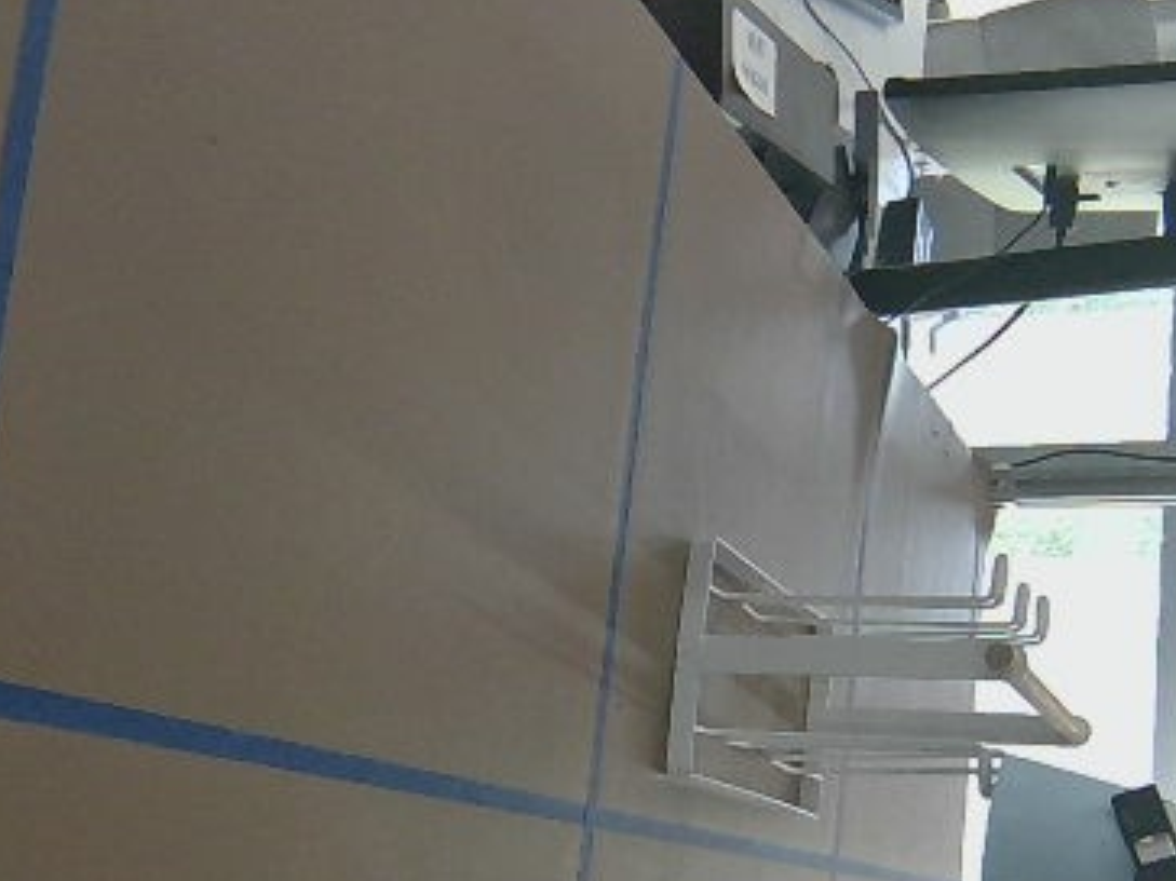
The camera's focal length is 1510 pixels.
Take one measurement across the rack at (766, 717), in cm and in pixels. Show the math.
Real size ≈ 19.3 cm
Edges: (675, 673), (1054, 695)
Size in the image = √((1054 − 675)² + (695 − 673)²) = 380 px
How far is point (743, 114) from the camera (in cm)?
97.0
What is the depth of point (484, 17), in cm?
61.7
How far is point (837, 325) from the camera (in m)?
1.032
